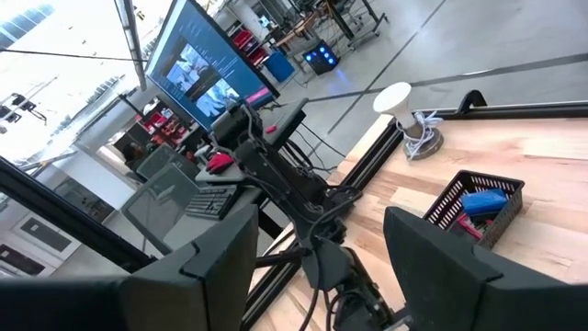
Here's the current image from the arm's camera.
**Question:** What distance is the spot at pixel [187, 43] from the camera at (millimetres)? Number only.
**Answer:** 1035

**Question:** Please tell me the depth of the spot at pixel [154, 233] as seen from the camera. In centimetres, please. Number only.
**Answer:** 175.5

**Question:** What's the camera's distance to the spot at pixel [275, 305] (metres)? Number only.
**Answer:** 0.717

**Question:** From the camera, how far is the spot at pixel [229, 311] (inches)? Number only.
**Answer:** 3.0

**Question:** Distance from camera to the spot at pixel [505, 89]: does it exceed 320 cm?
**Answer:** no

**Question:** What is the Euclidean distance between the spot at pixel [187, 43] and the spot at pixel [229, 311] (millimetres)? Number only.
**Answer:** 1124

